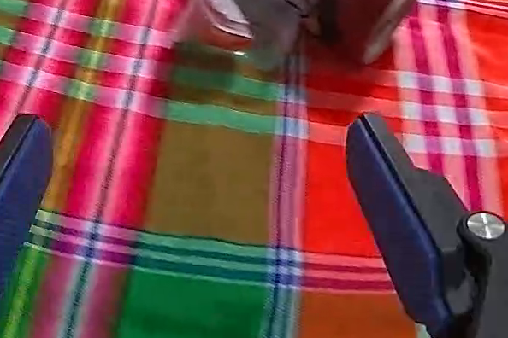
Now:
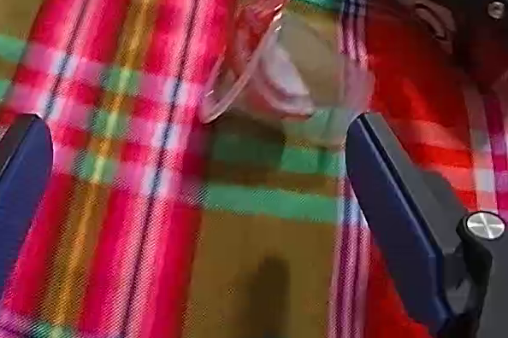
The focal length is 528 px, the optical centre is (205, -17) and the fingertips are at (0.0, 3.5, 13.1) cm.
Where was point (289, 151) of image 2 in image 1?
[238, 79]
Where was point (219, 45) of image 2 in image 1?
[181, 4]
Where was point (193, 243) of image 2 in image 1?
[158, 147]
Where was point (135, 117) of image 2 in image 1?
[113, 54]
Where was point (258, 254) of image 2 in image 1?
[211, 156]
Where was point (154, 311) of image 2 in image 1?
[125, 199]
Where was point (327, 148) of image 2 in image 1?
[271, 79]
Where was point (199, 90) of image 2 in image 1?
[164, 36]
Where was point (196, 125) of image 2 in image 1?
[161, 60]
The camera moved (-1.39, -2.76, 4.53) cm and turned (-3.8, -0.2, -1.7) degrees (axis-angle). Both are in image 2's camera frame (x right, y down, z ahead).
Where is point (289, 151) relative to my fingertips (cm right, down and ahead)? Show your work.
In image 1: (238, 79)
Lens distortion: small
Without the rotation = (238, 79) rotated by (3.8, 0.2, 1.7) degrees = (237, 44)
Disparity in y = 44 − 151 = -107 px
Pixels from centre = 44 − (-17) = 61 px
Depth = (focal length × move down − pixels from centre × move ahead) ÷ disparity = (528 × (-2.76) − 61 × 4.53) ÷ (-107) = (-1457.28 − 276.33) ÷ (-107) = -1733.61 ÷ (-107) = 16.2 cm
Right of the camera ≈ 2.7 cm
Down from the camera ≈ 5.4 cm
From the fingertips = (right, down, depth) − fingertips = (2.7, 5.4, 16.2) − (0.0, 3.5, 13.1) = (2.7, 1.9, 3.1) cm
Between the fingers? no
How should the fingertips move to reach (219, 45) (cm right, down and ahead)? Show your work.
In image 1: (181, 4)
Lens distortion: small
Without the rotation = (181, 4) rotated by (3.8, 0.2, 1.7) degrees = (183, -32)
Disparity in y = -32 − 45 = -77 px
Pixels from centre = -32 − (-17) = -15 px
Depth = (focal length × move down − pixels from centre × move ahead) ÷ disparity = (528 × (-2.76) − (-15) × 4.53) ÷ (-77) = (-1457.28 − (-67.95)) ÷ (-77) = -1389.33 ÷ (-77) = 18.0 cm
Right of the camera = (x − centre x) × depth ÷ focal length = (219 − 205) × 18.0 ÷ 528 = 0.5 cm
Down from the camera = (y − centre y) × depth ÷ focal length = (45 − (-17)) × 18.0 ÷ 528 = 2.1 cm
From the fingertips = (right, down, depth) − fingertips = (0.5, 2.1, 18.0) − (0.0, 3.5, 13.1) = (0.5, -1.4, 4.9) cm
Between the fingers? no
